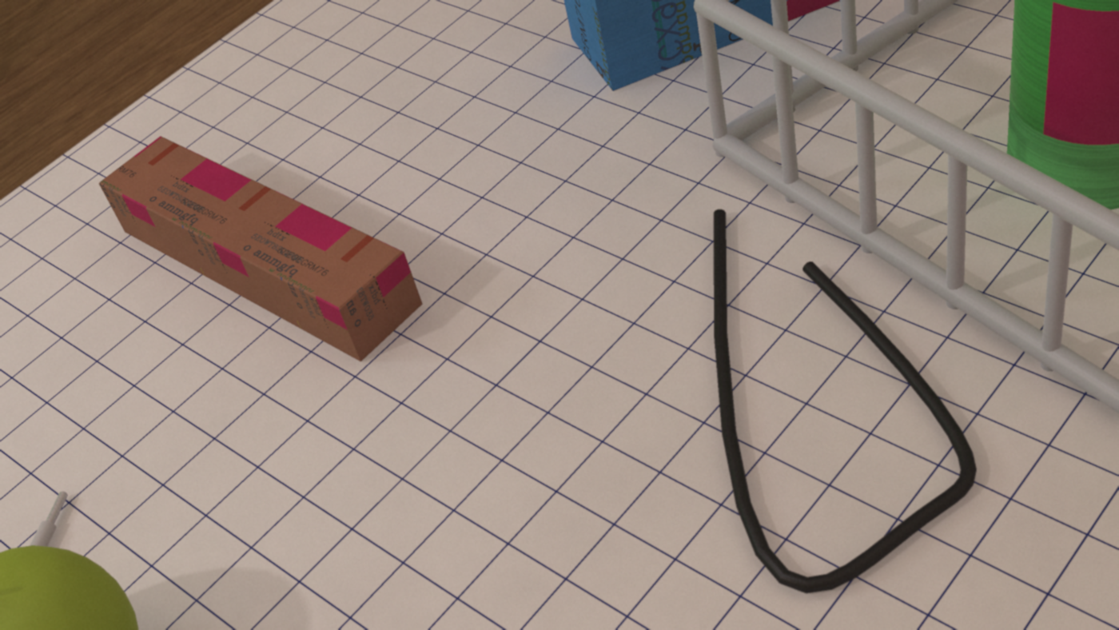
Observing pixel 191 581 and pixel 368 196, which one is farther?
pixel 368 196

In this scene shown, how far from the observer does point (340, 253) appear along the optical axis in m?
0.688

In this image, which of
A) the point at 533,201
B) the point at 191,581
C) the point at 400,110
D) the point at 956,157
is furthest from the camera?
the point at 400,110

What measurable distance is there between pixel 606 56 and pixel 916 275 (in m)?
0.228

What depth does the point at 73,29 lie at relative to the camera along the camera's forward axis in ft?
8.138

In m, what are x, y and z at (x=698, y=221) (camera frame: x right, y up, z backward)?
(0.069, 0.046, -0.712)

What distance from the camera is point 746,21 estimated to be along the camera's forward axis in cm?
65.4

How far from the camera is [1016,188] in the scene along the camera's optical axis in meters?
0.554

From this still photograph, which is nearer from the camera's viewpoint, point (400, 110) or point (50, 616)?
point (50, 616)

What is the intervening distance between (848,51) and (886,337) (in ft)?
0.660

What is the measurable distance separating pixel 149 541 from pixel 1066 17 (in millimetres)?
456

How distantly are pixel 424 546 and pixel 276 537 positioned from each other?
0.068 metres

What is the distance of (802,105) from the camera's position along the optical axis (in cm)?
76.1

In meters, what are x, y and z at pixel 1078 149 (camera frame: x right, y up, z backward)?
(0.235, 0.075, -0.645)

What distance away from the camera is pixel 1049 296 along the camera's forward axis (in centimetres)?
57.8

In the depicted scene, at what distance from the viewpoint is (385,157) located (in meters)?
0.796

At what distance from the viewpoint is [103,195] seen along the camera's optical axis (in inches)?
32.24
